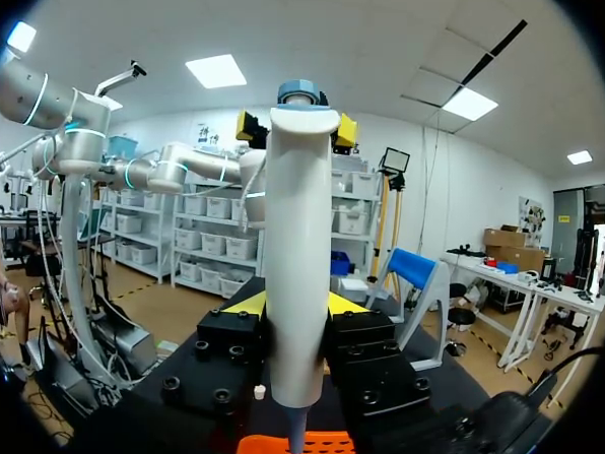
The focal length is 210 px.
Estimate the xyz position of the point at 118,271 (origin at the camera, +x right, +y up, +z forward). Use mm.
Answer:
(-2658, -700, 2201)

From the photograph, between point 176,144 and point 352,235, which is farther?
point 352,235

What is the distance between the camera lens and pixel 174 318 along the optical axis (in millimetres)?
1647

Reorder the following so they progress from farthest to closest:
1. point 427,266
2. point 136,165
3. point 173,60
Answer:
point 173,60, point 136,165, point 427,266

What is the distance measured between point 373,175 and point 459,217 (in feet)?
5.729

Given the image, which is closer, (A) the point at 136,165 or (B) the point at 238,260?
(A) the point at 136,165

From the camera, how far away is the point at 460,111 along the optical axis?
1865 mm

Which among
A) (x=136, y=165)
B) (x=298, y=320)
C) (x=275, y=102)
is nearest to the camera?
(x=298, y=320)

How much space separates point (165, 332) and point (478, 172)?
4.542 metres

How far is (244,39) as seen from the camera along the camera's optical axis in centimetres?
133.1

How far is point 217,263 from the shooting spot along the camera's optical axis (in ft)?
8.645

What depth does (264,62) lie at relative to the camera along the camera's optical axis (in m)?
1.721

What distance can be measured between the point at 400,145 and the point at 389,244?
53.78 inches

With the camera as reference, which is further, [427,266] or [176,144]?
[176,144]

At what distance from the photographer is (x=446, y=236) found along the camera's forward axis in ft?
8.583

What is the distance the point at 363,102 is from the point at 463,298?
2696 mm

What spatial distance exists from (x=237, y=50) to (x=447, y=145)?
3109mm

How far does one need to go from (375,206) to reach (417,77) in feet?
5.191

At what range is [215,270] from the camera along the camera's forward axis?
2.479 metres

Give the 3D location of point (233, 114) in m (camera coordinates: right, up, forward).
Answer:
(-1.010, 1.654, 2.735)

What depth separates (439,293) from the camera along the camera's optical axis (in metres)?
0.365

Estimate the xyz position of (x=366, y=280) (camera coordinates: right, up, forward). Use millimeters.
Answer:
(659, -555, 2082)

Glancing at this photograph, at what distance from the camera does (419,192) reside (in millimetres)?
2609
